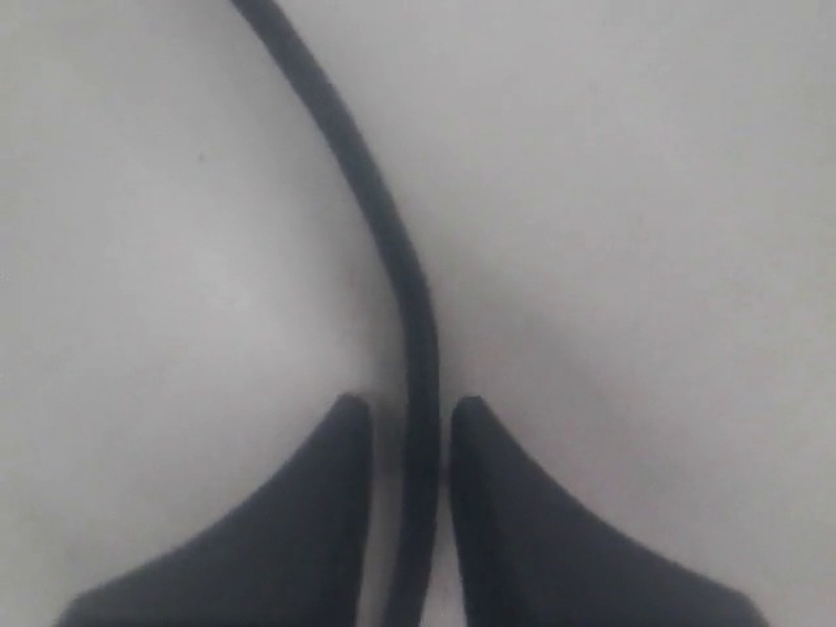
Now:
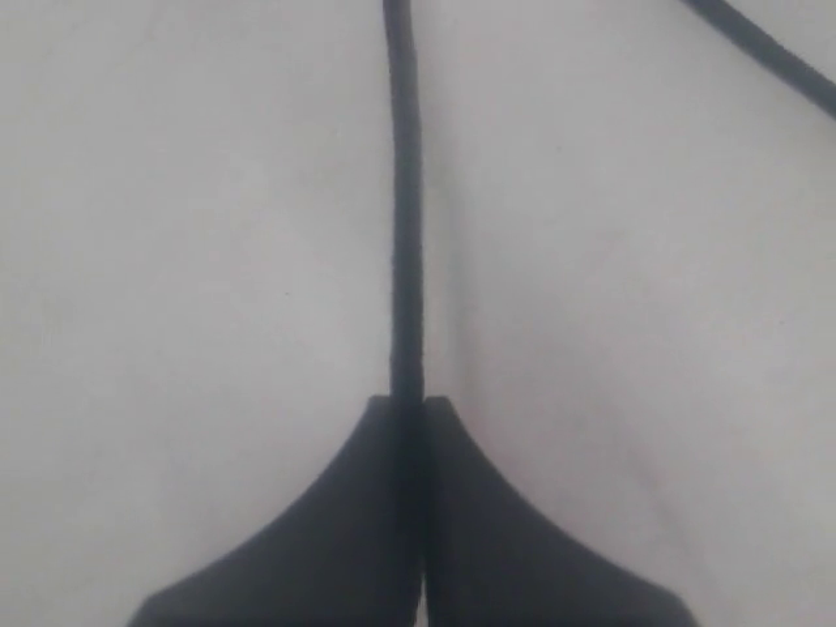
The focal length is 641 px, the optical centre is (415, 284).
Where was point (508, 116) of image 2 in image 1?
out of view
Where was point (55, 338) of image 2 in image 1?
out of view
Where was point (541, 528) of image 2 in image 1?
on the gripper
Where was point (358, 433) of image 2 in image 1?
on the gripper
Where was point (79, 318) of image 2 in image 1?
out of view
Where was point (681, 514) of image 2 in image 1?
out of view
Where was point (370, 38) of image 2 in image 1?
out of view
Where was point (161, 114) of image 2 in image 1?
out of view
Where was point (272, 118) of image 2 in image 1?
out of view
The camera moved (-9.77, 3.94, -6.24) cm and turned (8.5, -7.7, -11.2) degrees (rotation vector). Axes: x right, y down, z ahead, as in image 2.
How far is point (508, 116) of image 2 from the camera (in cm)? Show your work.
Same point in image 1: out of view, so can't triangulate
Depth by eye ≈ 19.9 cm
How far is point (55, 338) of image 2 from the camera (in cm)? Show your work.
Same point in image 1: out of view, so can't triangulate
Depth by eye ≈ 20.1 cm
